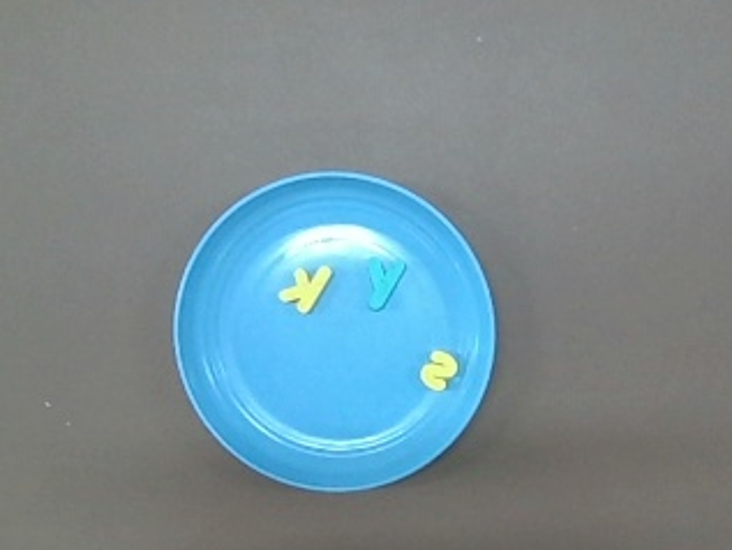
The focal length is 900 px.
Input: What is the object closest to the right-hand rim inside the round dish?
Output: A small curvy letter-like piece
Input: how far away is the blue plate @ (335, 331) from the camera in this shot
(Unit: centimetres)
Output: About 57.0 cm.
Input: Any idea how far the point at (382, 86) is from the point at (95, 61)? (Unit: centimetres)
Output: About 17.8 cm.
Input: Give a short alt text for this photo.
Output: Three small letter-shaped pieces on a round plate
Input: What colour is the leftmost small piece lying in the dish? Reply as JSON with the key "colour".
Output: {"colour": "yellow"}
Input: dist the point at (691, 363) to the blue plate @ (335, 331)? (Unit: centimetres)
Output: About 22.9 cm.
Input: how about the point at (382, 86), is it farther than 80 cm from the camera
Yes or no?
Output: No.
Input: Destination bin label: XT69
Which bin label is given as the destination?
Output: XT69
